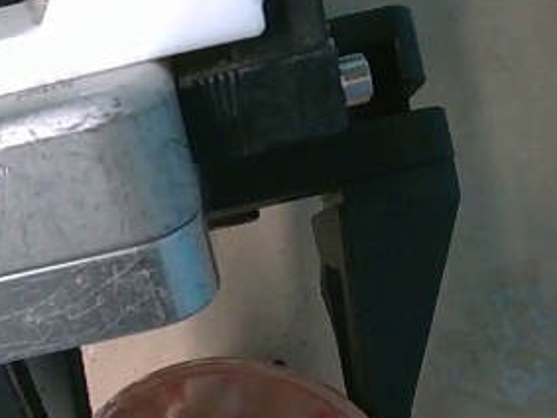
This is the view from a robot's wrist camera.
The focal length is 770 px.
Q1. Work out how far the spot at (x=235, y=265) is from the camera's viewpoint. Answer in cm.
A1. 28.4 cm

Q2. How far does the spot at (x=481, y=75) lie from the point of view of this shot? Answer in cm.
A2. 31.1 cm

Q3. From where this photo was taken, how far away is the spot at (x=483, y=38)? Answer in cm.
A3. 31.6 cm

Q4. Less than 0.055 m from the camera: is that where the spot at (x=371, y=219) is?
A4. no

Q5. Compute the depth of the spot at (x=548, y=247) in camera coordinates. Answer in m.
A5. 0.291 m

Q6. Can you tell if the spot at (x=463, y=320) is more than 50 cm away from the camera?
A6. no

